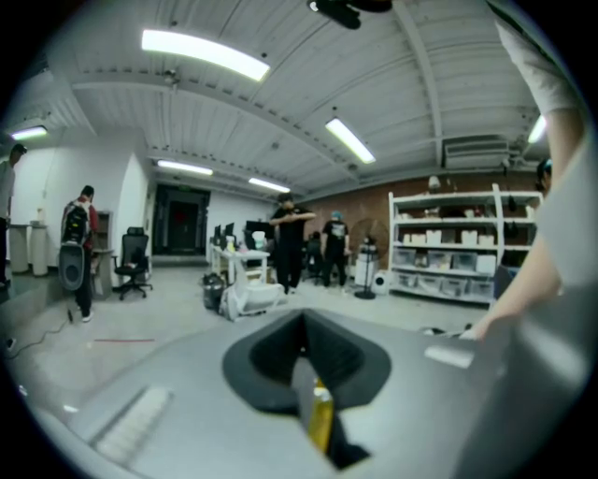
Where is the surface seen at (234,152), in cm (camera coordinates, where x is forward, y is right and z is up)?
(257.4, -139.2, 186.3)

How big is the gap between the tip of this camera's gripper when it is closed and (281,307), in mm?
2019

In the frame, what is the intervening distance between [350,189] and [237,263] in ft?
11.357

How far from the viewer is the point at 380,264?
305.2 cm

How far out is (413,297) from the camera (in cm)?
203.6

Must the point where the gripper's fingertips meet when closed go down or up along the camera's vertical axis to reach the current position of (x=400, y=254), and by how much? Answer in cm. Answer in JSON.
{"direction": "down", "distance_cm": 23.5}

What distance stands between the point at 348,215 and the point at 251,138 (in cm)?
296.1

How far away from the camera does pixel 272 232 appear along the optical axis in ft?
17.402

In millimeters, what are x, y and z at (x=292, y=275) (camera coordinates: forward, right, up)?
(2438, -128, -645)

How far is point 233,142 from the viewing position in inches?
88.92

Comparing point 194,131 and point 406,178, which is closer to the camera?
point 194,131

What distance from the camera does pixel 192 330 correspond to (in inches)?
44.03

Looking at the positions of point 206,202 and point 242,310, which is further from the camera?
point 206,202

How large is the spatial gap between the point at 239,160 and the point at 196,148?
3.287ft

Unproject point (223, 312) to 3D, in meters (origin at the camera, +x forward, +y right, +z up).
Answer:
(1.437, -0.902, -0.863)

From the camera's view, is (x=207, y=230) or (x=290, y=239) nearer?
(x=290, y=239)

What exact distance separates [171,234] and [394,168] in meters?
6.811

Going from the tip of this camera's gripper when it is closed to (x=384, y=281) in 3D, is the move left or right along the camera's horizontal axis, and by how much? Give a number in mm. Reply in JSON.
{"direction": "right", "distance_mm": 1580}

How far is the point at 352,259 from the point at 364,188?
1.908 meters

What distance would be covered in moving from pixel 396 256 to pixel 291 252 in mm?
1927

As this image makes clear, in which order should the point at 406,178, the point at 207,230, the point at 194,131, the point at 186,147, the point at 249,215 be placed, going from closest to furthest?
the point at 194,131 < the point at 186,147 < the point at 406,178 < the point at 207,230 < the point at 249,215

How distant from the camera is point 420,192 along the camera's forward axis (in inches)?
96.03

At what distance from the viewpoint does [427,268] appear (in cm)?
186.0

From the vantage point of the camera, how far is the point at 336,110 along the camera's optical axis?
1.549 meters

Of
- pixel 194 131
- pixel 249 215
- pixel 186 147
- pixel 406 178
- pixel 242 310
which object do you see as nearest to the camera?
pixel 242 310

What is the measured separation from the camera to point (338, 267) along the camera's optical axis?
2.622 metres

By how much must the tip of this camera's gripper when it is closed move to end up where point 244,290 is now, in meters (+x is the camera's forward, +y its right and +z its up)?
(0.960, -0.464, -0.368)
